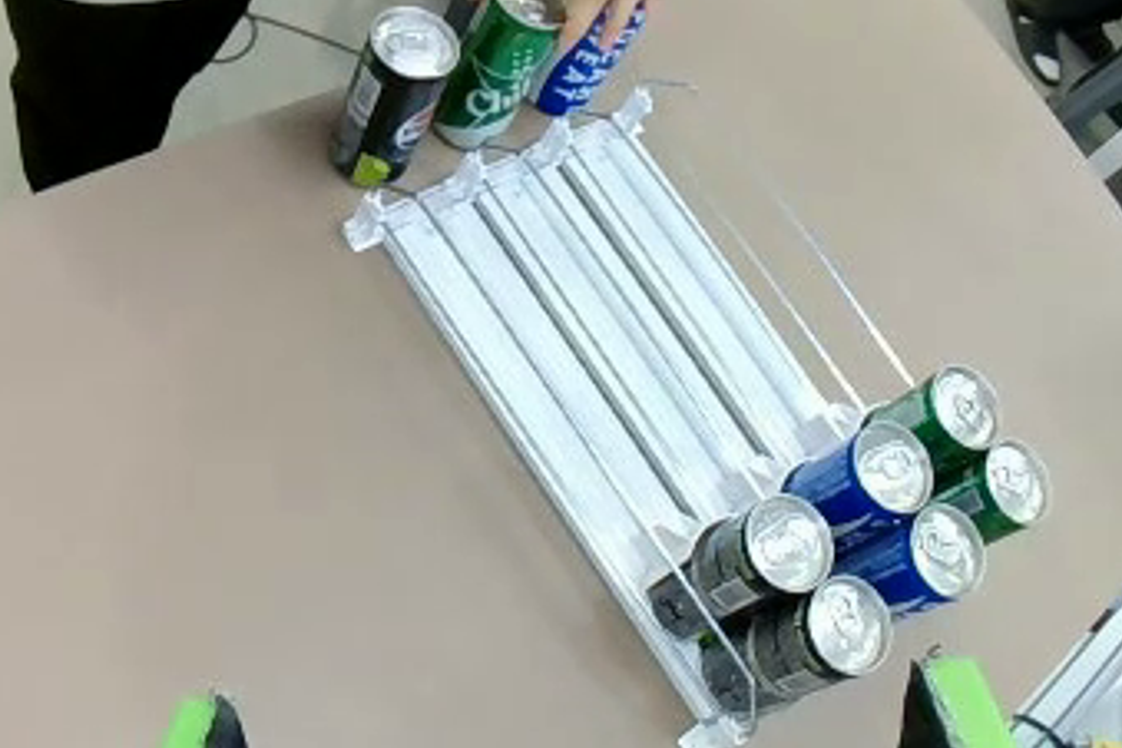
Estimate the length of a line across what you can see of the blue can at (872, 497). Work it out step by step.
Physical size ≈ 5.2 cm
Edge pixels: (841, 447), (892, 528)
Apparent size = √((892 − 841)² + (528 − 447)²) = 96 px
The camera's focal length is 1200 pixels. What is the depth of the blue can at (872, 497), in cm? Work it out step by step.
Distance = focal length × physical size / apparent size = 1200 × 5.2 / 96 = 65.0 cm
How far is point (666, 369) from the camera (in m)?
0.76
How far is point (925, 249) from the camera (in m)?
0.90
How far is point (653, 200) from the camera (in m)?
0.81
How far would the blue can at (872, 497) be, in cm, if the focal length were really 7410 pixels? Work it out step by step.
Distance = focal length × physical size / apparent size = 7410 × 5.2 / 96 = 401.4 cm
